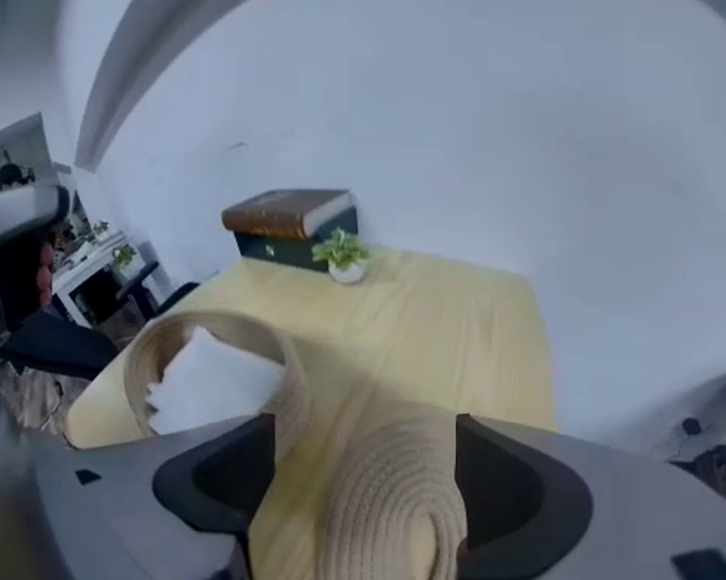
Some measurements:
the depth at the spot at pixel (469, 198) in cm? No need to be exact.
36 centimeters
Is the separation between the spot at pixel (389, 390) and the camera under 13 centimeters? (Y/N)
N
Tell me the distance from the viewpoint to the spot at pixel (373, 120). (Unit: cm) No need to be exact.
35 centimeters
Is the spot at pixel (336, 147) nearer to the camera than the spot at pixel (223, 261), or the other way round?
the spot at pixel (336, 147)
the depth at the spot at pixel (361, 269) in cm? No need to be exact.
36 centimeters
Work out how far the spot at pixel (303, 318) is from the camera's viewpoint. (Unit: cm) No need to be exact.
32 centimeters
